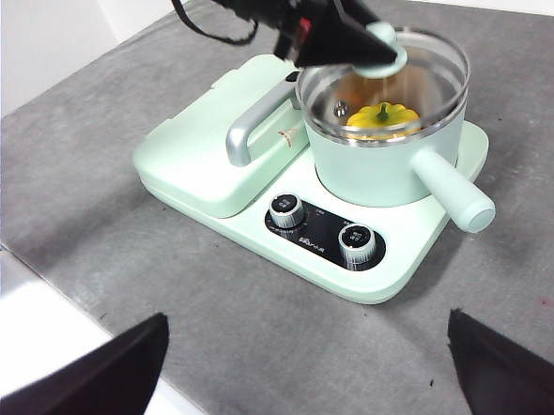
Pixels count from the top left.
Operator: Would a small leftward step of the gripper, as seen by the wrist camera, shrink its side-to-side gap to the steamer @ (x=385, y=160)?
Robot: no
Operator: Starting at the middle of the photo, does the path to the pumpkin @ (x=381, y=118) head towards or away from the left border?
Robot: away from
